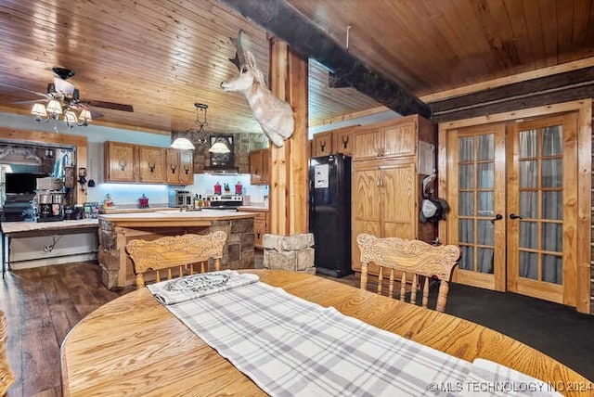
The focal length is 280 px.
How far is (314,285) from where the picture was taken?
1.27 m

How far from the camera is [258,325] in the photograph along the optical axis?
87cm

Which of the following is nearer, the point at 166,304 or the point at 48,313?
the point at 166,304

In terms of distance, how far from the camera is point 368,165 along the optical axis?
3.77 meters

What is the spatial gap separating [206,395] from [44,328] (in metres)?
2.83

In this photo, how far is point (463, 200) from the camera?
3.61 metres

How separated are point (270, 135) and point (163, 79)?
7.34ft

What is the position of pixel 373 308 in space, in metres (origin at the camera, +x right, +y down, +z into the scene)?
(0.28, 0.40, 1.03)

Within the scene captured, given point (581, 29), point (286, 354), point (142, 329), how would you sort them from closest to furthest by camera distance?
point (286, 354)
point (142, 329)
point (581, 29)

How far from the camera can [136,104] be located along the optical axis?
436 cm

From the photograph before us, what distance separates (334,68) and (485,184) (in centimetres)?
249

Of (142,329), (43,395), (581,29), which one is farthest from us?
(581,29)

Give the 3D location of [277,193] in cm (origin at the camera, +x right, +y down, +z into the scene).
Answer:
(-15, -4, 215)

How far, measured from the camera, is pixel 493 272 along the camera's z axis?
3.39m

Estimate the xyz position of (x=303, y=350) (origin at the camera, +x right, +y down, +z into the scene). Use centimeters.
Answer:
(2, 39, 73)

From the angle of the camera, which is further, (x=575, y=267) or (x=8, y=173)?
(x=8, y=173)

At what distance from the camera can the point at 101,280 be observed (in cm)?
374

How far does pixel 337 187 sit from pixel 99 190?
4.56 m

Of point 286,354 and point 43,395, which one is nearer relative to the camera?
point 286,354

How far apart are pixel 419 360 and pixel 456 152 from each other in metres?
3.56

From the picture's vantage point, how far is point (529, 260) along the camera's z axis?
126 inches

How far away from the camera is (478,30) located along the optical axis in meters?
2.37

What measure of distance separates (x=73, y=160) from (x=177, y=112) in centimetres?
218
